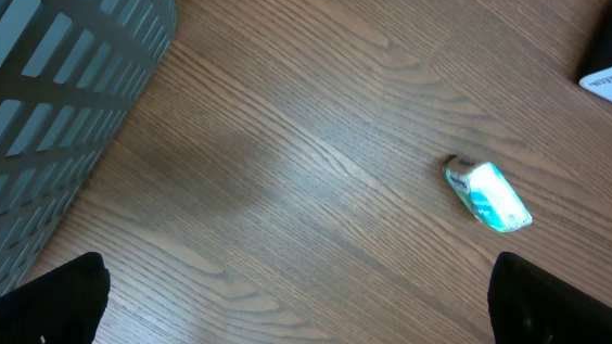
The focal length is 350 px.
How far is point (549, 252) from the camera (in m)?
0.380
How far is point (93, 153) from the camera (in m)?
0.278
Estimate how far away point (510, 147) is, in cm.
37.1
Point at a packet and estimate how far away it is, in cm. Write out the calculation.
Pixel: (487, 194)
Edges: (456, 154), (515, 230)
Span in the image = √((515 − 456)² + (230 − 154)²) = 96 px
True span ≈ 8.8 cm
Distance = focal length × true span ÷ span in the image = 350 × 8.8 ÷ 96 = 32.1 cm
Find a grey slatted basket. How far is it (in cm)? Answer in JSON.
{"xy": [41, 96], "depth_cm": 14.2}
